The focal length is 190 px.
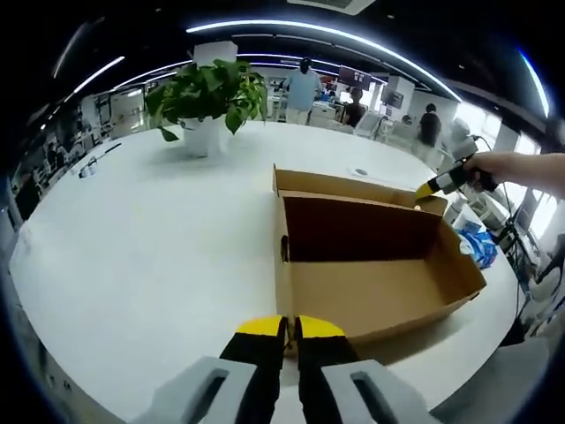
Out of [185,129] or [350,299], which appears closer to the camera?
[350,299]

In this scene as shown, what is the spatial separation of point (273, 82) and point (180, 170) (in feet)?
18.829

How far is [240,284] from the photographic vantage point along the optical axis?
0.220 m

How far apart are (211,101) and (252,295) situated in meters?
0.428

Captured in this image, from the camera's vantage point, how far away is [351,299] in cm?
21.5

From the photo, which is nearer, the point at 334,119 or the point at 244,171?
the point at 244,171

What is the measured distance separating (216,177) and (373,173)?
47.9 centimetres

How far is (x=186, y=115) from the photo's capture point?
1.120ft

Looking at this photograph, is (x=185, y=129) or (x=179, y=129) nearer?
(x=185, y=129)

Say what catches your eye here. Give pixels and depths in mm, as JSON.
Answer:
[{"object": "shoe box", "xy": [371, 265], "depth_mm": 263}]

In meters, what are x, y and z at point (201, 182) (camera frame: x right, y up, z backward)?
(-0.203, 0.108, -0.377)

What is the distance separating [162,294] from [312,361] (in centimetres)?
21.5

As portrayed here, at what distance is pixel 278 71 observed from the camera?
4295 mm

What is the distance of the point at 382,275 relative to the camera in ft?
0.831

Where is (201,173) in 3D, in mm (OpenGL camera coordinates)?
(-221, 139, -405)

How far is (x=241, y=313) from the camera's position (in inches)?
7.61

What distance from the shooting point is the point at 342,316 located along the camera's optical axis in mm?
195

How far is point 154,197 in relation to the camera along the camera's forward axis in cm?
32.0
